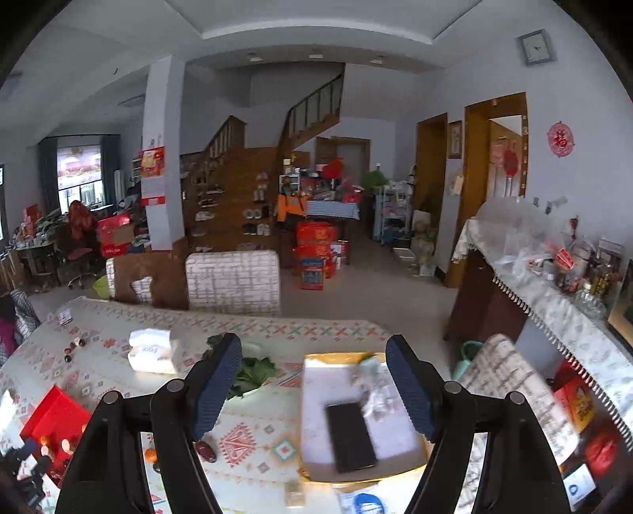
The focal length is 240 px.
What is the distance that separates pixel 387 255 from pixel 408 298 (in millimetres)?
1249

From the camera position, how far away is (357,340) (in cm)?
67.2

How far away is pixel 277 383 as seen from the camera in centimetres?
52.2

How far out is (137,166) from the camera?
15.979ft

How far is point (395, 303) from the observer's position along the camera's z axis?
7.528 ft

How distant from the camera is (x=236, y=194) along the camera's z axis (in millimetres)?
3560

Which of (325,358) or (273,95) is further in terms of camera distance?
(273,95)

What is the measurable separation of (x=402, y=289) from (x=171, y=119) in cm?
327.2

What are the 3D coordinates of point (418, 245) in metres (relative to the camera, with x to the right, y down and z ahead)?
(1.475, -0.383, 3.156)

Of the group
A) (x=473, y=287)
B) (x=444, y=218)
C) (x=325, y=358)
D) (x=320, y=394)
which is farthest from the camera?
(x=444, y=218)

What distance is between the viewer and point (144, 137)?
6.297 ft

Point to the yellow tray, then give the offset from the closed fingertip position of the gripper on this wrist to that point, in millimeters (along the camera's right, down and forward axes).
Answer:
(313, 473), offset (0, 310, 186)

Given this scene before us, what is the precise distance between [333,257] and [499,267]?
182.5 cm

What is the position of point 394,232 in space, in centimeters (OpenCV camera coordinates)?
(130.7, -64.6, 368.9)

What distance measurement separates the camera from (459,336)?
1.567 metres

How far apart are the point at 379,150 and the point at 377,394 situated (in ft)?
15.773

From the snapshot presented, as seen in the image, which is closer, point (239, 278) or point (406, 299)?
point (239, 278)

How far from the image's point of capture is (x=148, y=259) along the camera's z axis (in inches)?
36.15
